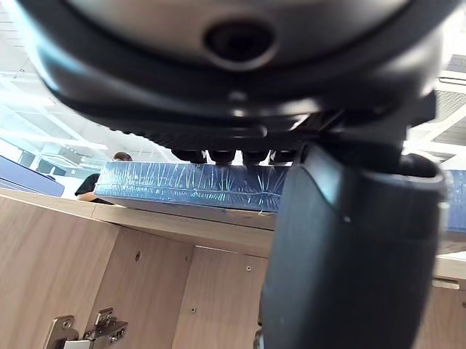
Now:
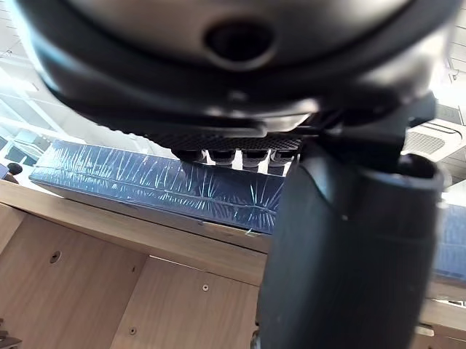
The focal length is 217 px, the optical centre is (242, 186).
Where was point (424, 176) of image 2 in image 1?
on the gripper
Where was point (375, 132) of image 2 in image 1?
on the gripper
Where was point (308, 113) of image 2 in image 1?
on the gripper
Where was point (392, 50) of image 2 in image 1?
on the gripper
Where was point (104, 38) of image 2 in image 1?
on the gripper
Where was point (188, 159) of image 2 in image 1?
on the gripper
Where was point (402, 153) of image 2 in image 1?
on the gripper
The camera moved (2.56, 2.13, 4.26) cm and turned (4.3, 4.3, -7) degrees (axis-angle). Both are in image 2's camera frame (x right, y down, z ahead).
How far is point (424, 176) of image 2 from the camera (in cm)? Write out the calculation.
Match in image 1: it moves with the camera, so can't triangulate
Depth by eye ≈ 4.7 cm
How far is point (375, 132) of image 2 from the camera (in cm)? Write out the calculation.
Match in image 1: it moves with the camera, so can't triangulate
Depth by eye ≈ 4.7 cm
